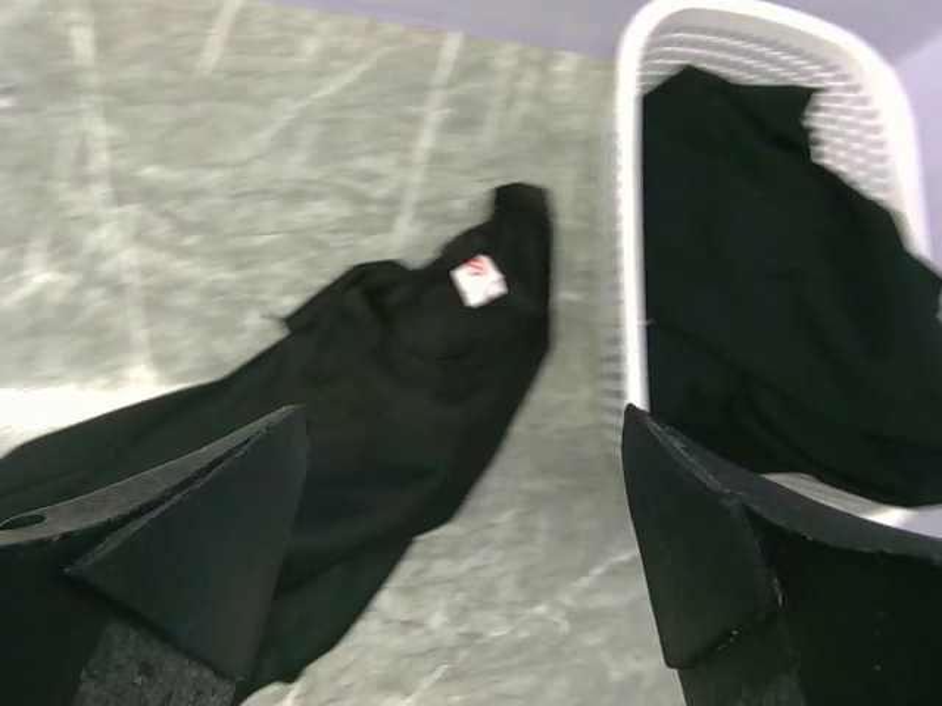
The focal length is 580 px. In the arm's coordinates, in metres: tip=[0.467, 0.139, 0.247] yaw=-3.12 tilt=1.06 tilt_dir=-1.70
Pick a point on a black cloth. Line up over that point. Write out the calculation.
Black cloth: at (797, 334)
Going straight down, the gripper lands at: (386, 434)
Gap right in the picture ≈ 0.272 m
Gap up in the picture ≈ 0.069 m
Picture right, in the arm's axes = (cos(yaw), sin(yaw)) = (cos(-3.12), sin(-3.12)) = (-1.000, -0.022)
Picture up, in the arm's axes = (-sin(yaw), cos(yaw)) = (0.022, -1.000)
Move = gap right × picture right + gap up × picture up = 0.272 × (-1.000, -0.022) + 0.069 × (0.022, -1.000) = (-0.270, -0.075) m
Goal = tip + move = (0.467, 0.139) + (-0.270, -0.075) = (0.197, 0.064) m
Length of the move = √((-0.270)² + (-0.075)²) = 0.280 m
Lined up before the move (within 0.02 m)? 0.280 ≥ 0.02, so no
